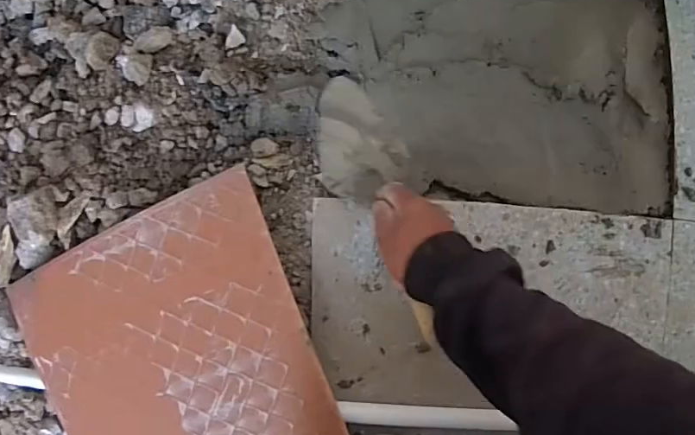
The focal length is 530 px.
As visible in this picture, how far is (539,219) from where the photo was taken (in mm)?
524

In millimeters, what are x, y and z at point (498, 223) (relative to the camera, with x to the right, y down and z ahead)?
(152, 3, 525)

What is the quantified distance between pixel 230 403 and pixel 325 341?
116 mm

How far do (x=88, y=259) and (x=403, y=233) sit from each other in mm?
316

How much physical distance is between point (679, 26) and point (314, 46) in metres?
0.422

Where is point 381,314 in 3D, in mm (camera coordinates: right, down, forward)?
(34, 97, 530)

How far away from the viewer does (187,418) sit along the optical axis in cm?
49.2

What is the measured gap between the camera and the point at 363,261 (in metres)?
0.528

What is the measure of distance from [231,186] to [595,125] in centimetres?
38.5

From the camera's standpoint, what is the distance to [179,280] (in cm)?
49.7

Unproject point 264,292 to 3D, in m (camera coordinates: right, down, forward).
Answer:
(-0.079, 0.070, 0.498)

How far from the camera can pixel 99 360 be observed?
0.496 m

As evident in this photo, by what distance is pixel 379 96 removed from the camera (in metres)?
0.540

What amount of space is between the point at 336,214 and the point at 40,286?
1.070ft

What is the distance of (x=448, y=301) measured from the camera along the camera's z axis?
0.384 meters

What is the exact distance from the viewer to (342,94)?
0.535 meters

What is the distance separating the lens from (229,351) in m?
0.496
